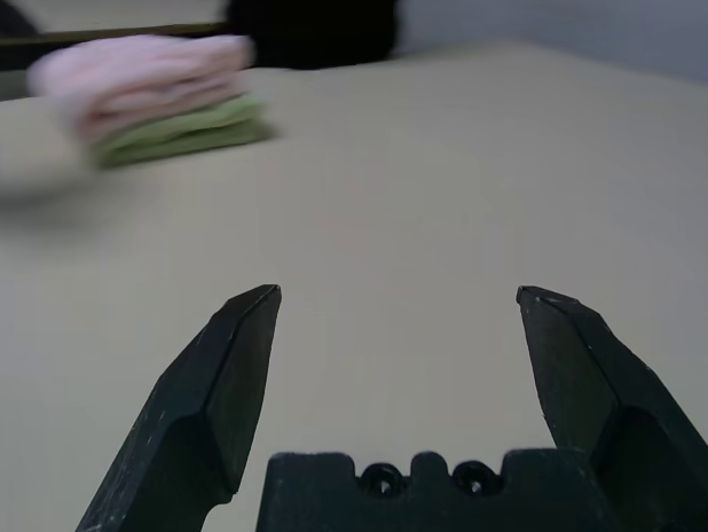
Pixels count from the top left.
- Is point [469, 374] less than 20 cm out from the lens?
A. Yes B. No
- B
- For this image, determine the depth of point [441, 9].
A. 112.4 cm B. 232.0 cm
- A
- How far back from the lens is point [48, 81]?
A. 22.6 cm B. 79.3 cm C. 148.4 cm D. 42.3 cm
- D
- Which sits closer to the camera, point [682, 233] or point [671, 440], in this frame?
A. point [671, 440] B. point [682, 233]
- A
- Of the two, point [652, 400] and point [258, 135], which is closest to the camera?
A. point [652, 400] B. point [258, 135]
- A
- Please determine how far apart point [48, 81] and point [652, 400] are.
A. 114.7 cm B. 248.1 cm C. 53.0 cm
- C
